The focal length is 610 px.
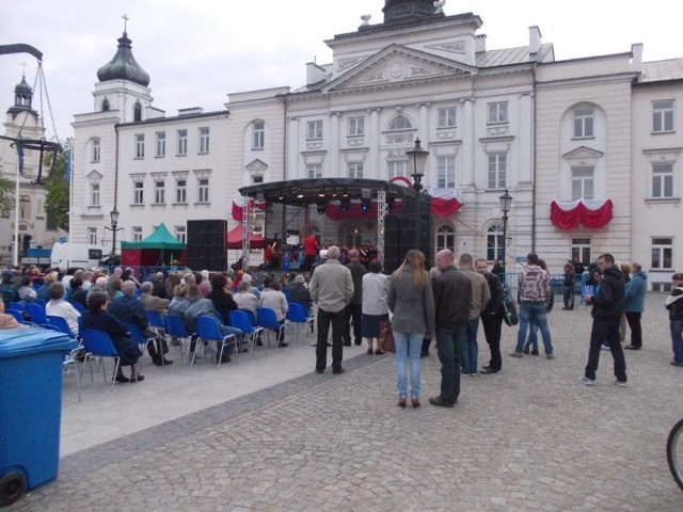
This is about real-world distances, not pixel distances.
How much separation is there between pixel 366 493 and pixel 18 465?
2.54m

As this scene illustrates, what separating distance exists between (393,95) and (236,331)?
2711cm

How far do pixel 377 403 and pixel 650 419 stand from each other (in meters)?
3.06

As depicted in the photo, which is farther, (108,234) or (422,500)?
(108,234)

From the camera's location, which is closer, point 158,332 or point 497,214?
point 158,332

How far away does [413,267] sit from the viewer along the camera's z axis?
23.4 feet

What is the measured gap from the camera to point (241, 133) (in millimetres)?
39500

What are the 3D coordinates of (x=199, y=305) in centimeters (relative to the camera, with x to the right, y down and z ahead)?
(-234, 81, 998)

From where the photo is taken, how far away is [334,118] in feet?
118

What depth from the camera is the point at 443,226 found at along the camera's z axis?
33719 mm

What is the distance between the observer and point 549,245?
30953 mm

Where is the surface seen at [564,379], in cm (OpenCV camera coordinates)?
(325, 180, 887)

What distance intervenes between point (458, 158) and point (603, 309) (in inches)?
1013

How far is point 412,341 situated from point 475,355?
98.6 inches

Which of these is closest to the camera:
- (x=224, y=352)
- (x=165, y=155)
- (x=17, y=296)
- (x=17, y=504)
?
(x=17, y=504)

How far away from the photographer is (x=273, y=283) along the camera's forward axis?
38.8 feet

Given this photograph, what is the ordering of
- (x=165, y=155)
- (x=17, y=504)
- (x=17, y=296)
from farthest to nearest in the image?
(x=165, y=155)
(x=17, y=296)
(x=17, y=504)

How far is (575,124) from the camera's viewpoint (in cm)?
3083

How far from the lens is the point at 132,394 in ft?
25.5

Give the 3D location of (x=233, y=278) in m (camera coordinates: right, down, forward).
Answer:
(-2.82, 0.60, 15.82)

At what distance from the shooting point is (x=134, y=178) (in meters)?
43.9

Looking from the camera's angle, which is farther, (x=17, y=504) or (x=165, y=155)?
(x=165, y=155)

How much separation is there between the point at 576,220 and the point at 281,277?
1561cm
